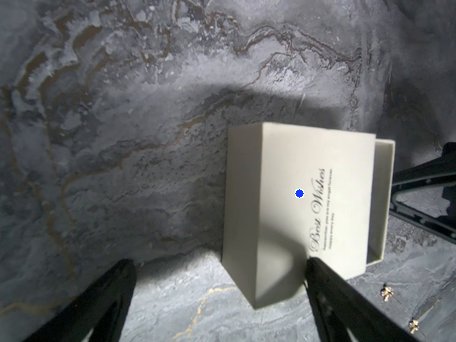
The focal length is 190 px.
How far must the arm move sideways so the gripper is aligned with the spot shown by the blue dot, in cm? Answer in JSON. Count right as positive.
{"right_cm": 3.5}
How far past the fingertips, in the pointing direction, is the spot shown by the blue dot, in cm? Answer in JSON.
{"result_cm": 0.7}
